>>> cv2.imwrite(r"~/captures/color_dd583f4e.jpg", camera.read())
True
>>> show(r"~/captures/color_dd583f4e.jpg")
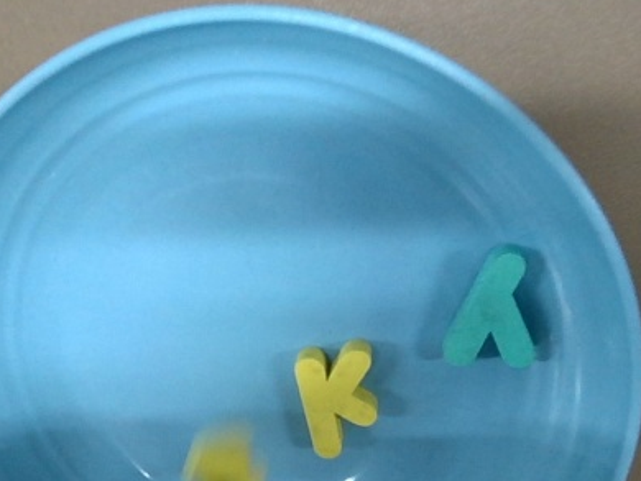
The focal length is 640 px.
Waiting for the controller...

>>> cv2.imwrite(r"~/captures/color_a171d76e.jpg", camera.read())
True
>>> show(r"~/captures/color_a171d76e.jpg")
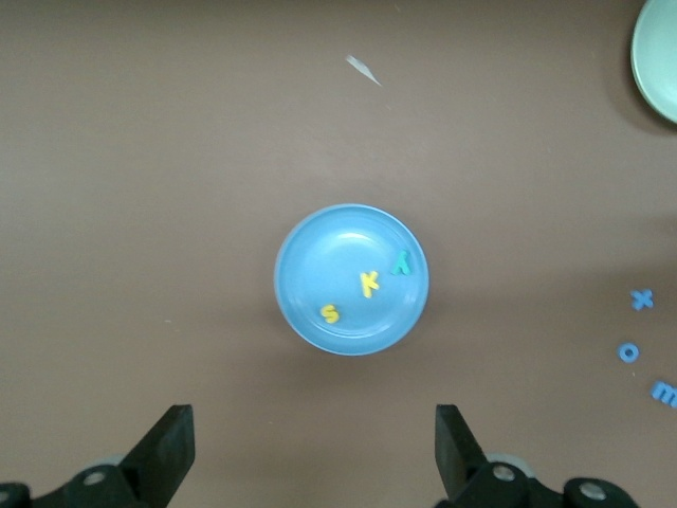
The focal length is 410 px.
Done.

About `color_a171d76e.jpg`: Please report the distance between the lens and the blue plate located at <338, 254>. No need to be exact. 54 centimetres
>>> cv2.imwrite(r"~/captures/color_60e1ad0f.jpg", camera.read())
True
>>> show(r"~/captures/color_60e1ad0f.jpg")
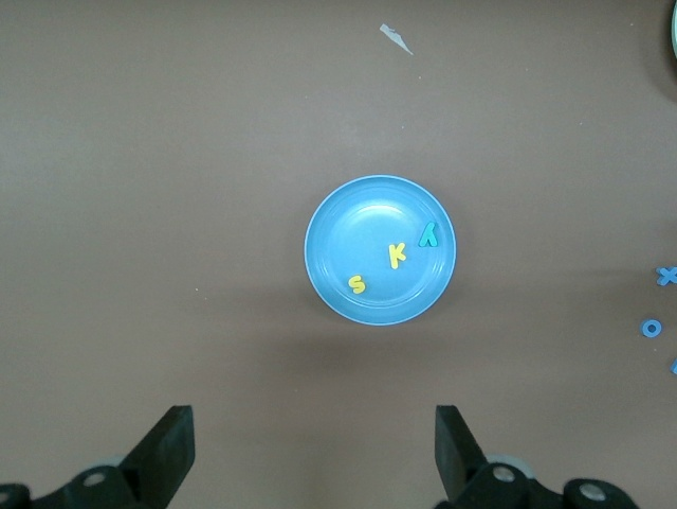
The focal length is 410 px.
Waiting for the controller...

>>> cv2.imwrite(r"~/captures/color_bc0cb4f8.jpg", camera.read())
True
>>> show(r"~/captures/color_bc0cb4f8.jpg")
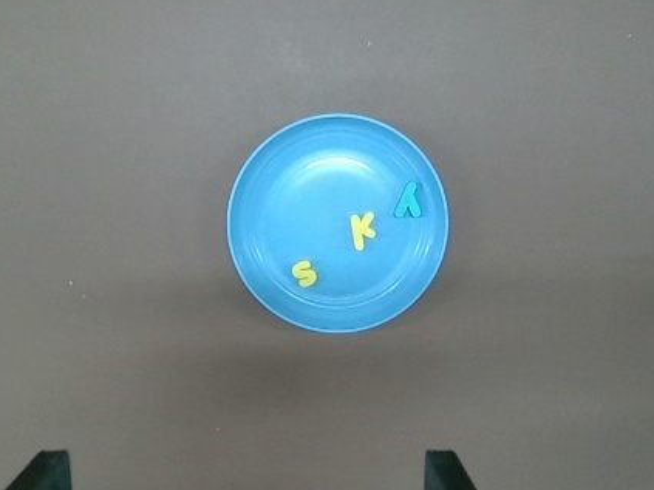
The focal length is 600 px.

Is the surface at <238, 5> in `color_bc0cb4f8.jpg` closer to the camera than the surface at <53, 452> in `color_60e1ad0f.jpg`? Yes
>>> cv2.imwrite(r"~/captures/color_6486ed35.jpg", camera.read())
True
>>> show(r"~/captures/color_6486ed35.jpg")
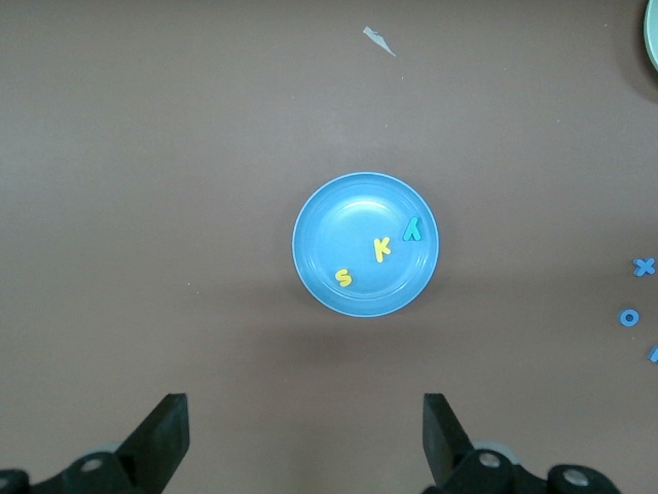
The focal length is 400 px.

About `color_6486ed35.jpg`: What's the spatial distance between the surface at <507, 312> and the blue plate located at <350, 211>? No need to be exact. 27 centimetres
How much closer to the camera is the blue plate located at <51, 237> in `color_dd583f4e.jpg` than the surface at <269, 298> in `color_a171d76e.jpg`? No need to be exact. 38 centimetres
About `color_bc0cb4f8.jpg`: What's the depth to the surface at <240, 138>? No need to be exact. 55 centimetres
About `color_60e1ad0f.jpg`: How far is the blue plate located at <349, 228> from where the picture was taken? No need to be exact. 55 centimetres
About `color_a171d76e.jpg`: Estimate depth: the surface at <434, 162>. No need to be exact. 54 centimetres
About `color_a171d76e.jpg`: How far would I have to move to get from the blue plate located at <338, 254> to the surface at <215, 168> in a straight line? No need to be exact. 20 centimetres
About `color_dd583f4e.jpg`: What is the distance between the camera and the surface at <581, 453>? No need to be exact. 17 centimetres
